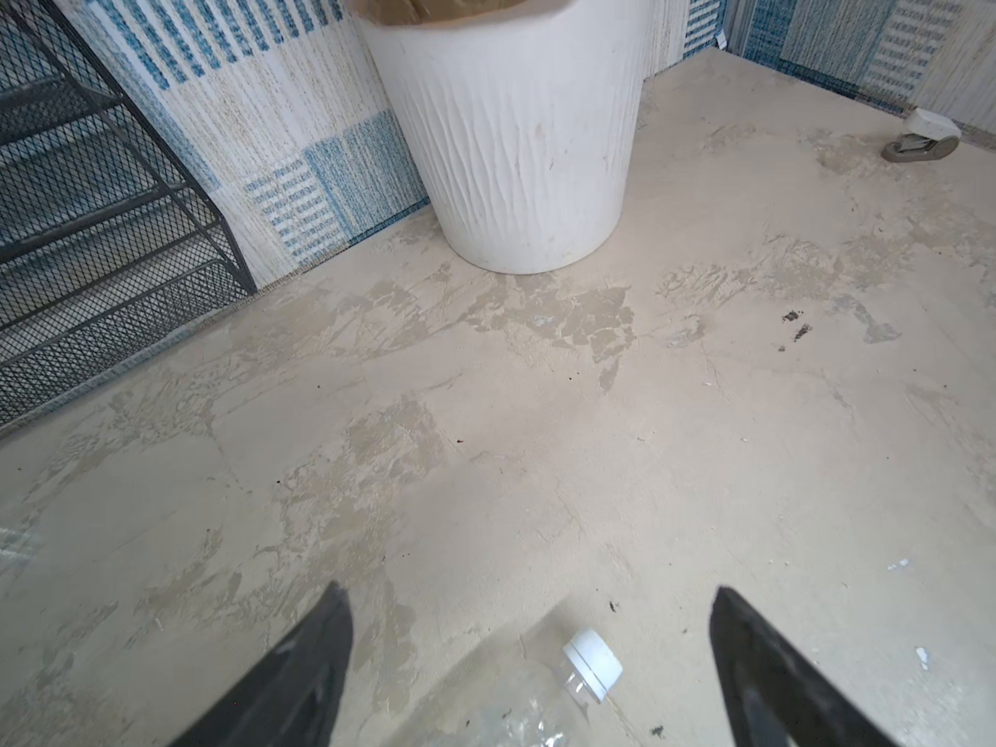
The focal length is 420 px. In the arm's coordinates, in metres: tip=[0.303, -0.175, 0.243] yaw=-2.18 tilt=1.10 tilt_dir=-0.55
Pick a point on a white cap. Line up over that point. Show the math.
White cap: at (593, 659)
Going straight down, the gripper lands at: (565, 659)
Offset right in the picture ~ 0.016 m
Offset up in the picture ~ 0.000 m
Picture right, in the arm's axes = (cos(yaw), sin(yaw)) = (cos(-2.18), sin(-2.18)) = (-0.572, -0.820)
Picture up, in the arm's axes = (-sin(yaw), cos(yaw)) = (0.820, -0.572)
Move = offset right * picture right + offset up * picture up = 0.016 * (-0.572, -0.820) + 0.000 * (0.820, -0.572) = (-0.009, -0.013) m
Goal = tip + move = (0.303, -0.175) + (-0.009, -0.013) = (0.294, -0.188) m
Distance to move = sqrt((-0.009)**2 + (-0.013)**2) = 0.016 m
Lined up already (within 0.02 m)? 0.016 < 0.02, so yes
